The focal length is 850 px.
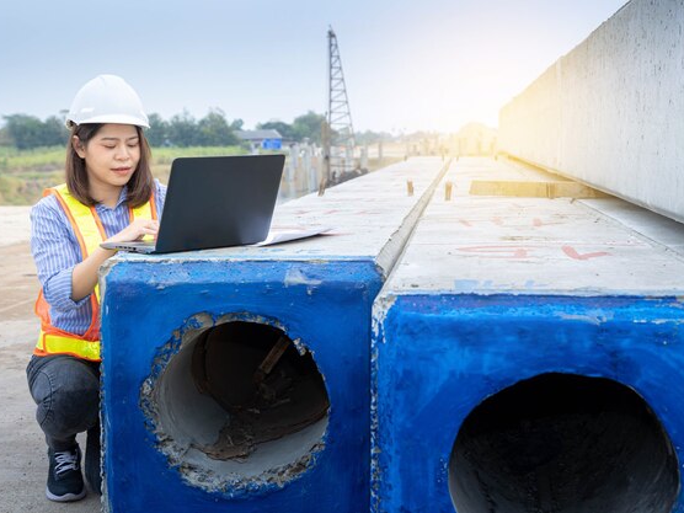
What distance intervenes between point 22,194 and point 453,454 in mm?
35309

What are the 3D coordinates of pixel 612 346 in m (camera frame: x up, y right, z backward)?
(-0.23, 0.70, -2.24)

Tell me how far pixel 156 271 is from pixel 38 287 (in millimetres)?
7484

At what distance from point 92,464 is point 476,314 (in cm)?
224

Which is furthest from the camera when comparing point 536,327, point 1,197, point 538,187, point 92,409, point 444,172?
point 1,197

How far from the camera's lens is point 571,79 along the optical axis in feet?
22.9

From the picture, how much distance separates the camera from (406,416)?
2297 mm

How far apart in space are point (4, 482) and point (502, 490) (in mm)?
2301

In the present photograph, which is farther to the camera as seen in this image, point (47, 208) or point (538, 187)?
point (538, 187)

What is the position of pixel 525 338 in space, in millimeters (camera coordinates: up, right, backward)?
(-217, 484, -2252)

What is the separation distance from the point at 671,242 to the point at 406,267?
4.66 feet

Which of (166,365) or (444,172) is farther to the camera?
(444,172)

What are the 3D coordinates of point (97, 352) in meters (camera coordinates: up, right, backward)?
(-0.39, -1.00, -3.49)

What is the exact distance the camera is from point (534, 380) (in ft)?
11.8

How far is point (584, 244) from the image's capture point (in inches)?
133

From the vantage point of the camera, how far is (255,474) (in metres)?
2.89

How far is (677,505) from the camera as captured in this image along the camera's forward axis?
2294 mm

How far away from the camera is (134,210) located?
12.1 feet

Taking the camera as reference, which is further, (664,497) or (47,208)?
(47,208)

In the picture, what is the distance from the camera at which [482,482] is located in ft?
10.1

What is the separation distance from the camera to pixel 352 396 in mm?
2704

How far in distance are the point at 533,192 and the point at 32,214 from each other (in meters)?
3.90

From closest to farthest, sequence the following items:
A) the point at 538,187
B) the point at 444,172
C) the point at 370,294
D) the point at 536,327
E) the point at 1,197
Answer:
1. the point at 536,327
2. the point at 370,294
3. the point at 538,187
4. the point at 444,172
5. the point at 1,197
